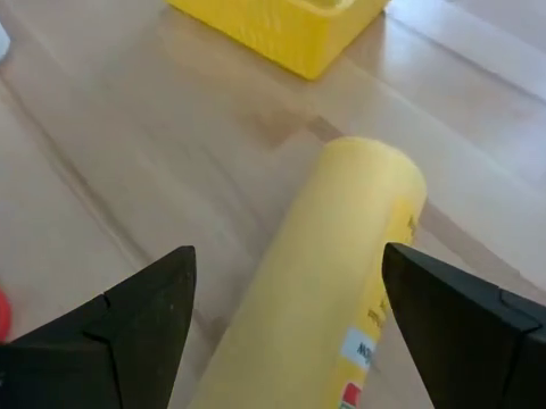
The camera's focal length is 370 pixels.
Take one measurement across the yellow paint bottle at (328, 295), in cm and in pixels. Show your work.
Real span ≈ 4.6 cm
Endpoints: (261, 264), (383, 321)
Apparent span = √((383 - 261)² + (321 - 264)²) = 135 px
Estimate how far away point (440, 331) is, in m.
0.08
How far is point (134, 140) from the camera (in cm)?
20.5
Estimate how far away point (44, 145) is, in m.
0.21
